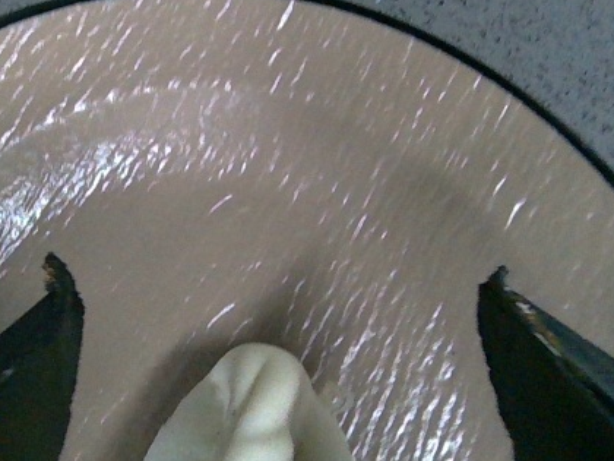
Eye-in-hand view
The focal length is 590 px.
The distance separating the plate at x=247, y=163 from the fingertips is 58mm.
